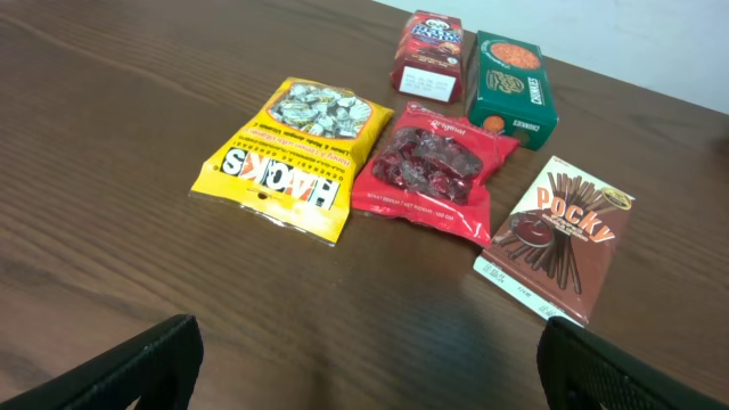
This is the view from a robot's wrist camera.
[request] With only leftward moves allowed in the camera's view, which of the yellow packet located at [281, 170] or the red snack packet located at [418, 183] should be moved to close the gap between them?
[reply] the red snack packet
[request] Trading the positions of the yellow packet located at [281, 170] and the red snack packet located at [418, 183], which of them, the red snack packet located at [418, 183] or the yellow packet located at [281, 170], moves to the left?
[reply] the red snack packet
